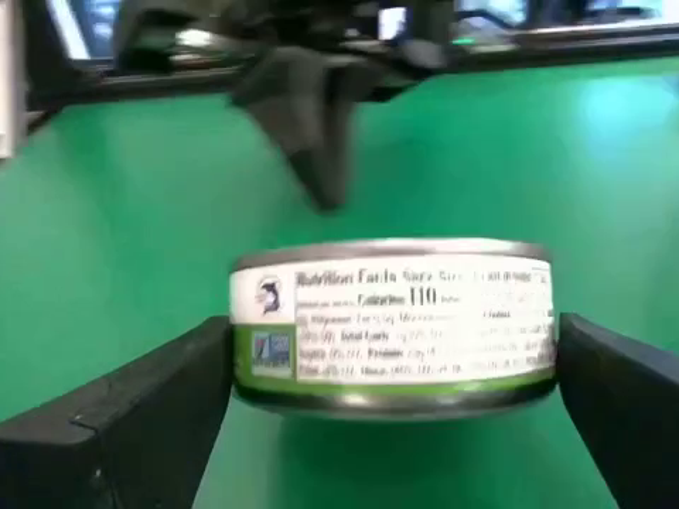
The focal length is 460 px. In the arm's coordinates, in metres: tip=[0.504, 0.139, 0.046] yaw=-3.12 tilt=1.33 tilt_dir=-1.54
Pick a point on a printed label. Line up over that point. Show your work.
Printed label: pixel (396, 328)
Spot straight below the gripper: (396, 466)
Error right in the image: about -0.001 m
Error up in the image: about -0.016 m (as if seen from straight overhead; perspective puts the point's pixel above the landing spot)
Image right, in the arm's axes = (cos(yaw), sin(yaw)) = (cos(-3.12), sin(-3.12)) = (-1.000, -0.022)
Image up, in the arm's axes = (-sin(yaw), cos(yaw)) = (0.022, -1.000)
Move = error right * image right + error up * image up = -0.001 * (-1.000, -0.022) + (-0.016) * (0.022, -1.000) = (0.001, 0.016) m
New position = tip + move = (0.504, 0.139) + (0.001, 0.016) = (0.505, 0.155) m
Length of the move = sqrt(0.001^2 + 0.016^2) = 0.016 m
Lined up before moving (within 0.02 m)? 0.016 < 0.02, so yes
